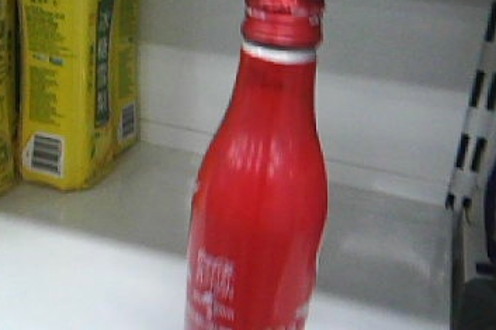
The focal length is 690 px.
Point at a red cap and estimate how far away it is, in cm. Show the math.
Position in the image: (283, 18)
Endpoints: (246, 12), (320, 22)
Size in pixels = sqrt((320 - 246)**2 + (22 - 12)**2) = 75 px
Actual size ~ 2.5 cm
Distance from the camera = focal length * actual size / size in pixels = 690 * 2.5 / 75 = 23.0 cm
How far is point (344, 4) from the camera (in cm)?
52.1
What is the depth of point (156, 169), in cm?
55.4
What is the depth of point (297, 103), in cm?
24.5
